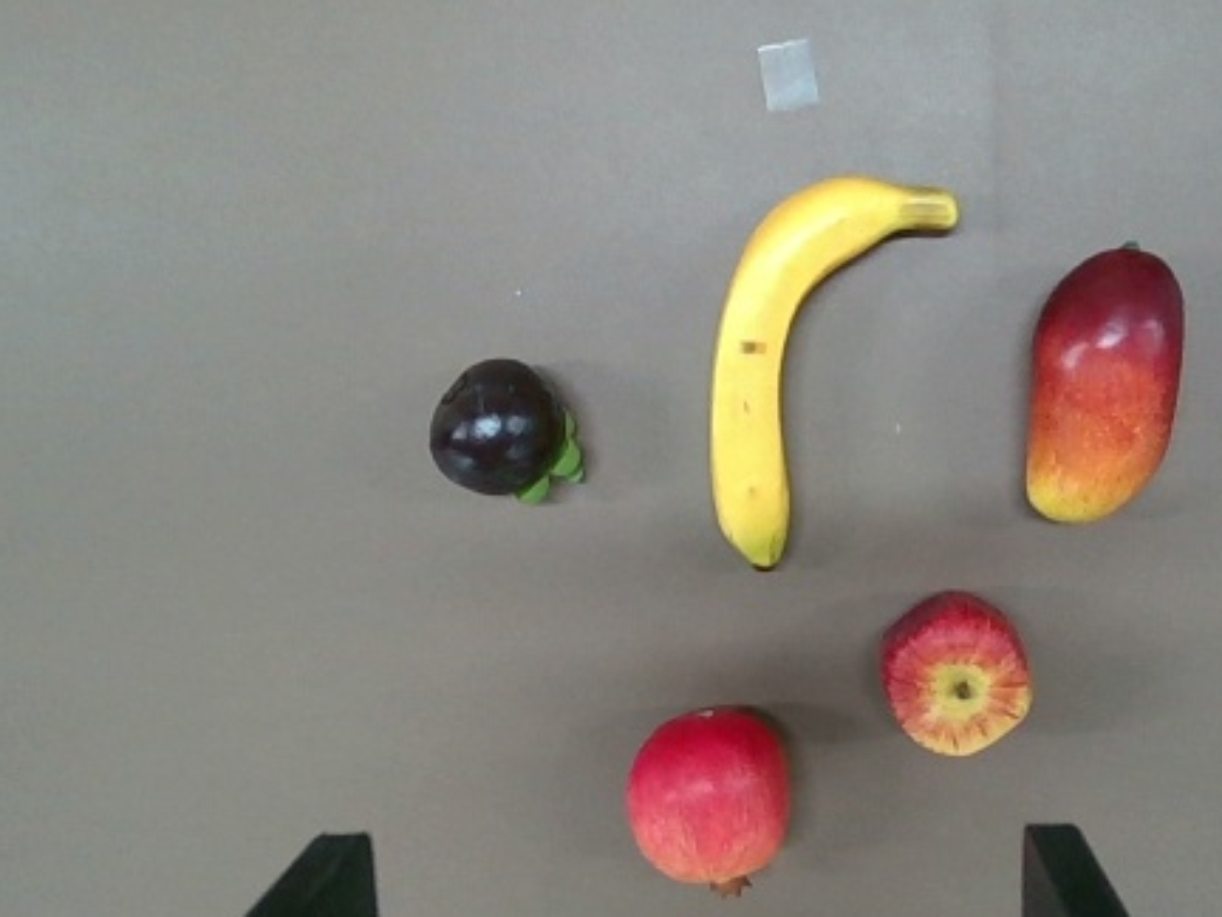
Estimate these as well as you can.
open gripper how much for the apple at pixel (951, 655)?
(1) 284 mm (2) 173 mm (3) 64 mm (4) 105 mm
3

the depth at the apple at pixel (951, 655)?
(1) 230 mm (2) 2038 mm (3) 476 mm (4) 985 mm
3

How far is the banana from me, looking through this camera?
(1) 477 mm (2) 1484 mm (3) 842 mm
1

